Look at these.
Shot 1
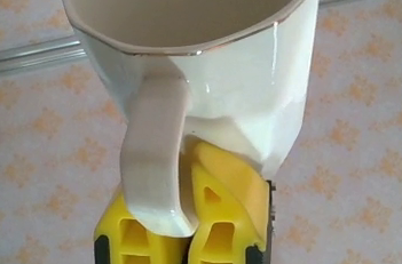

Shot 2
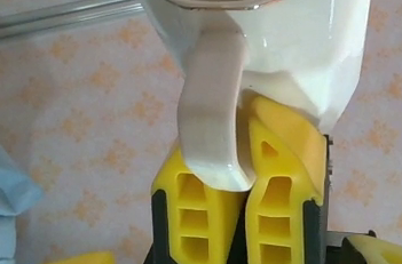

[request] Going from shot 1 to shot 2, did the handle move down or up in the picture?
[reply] up
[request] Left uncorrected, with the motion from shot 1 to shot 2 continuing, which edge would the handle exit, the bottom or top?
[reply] top
